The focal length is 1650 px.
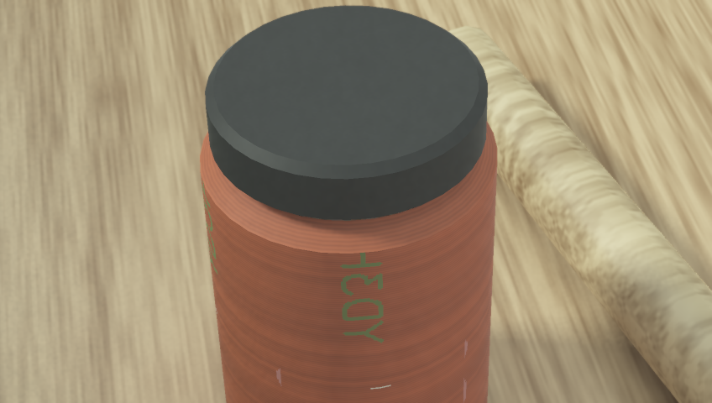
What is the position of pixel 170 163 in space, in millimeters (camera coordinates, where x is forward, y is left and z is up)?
(508, 57, 12)

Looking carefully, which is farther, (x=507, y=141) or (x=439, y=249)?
(x=507, y=141)

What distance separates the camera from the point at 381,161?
1.093 ft

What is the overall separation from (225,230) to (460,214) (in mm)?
51

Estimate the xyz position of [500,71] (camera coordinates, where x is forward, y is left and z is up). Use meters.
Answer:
(0.497, -0.044, 0.039)

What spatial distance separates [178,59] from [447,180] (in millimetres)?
224

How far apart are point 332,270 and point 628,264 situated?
117mm

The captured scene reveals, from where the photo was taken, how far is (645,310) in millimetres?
425

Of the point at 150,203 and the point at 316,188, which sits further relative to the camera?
the point at 150,203

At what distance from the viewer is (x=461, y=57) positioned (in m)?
0.359

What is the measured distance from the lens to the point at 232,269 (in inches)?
14.24

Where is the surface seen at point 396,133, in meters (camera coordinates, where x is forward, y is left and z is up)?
(0.340, -0.008, 0.014)

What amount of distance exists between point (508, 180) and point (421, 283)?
13.2 cm

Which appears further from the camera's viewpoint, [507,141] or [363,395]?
[507,141]

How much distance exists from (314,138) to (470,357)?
7.5 centimetres

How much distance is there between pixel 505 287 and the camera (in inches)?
18.22

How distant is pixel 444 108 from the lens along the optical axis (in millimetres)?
346

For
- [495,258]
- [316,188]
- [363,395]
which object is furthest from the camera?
[495,258]

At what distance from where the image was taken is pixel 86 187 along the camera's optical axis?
50.0cm

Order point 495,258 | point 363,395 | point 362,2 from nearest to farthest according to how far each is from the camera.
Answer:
point 363,395
point 495,258
point 362,2

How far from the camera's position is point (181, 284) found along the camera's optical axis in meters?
0.467

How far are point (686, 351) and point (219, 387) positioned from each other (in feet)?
0.400

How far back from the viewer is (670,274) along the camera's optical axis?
42.9 cm
